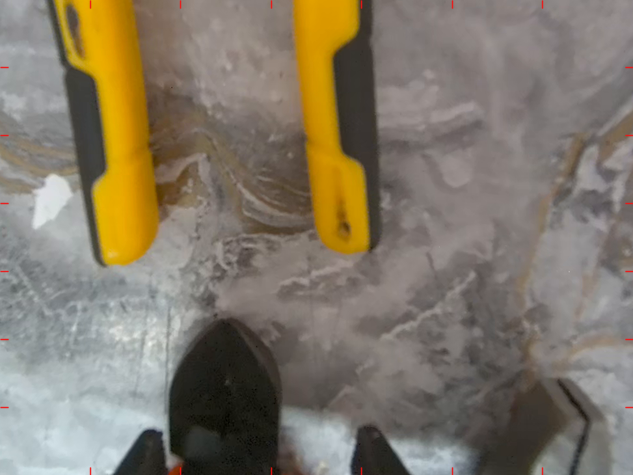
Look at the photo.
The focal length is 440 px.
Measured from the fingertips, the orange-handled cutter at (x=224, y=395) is 18 mm away.
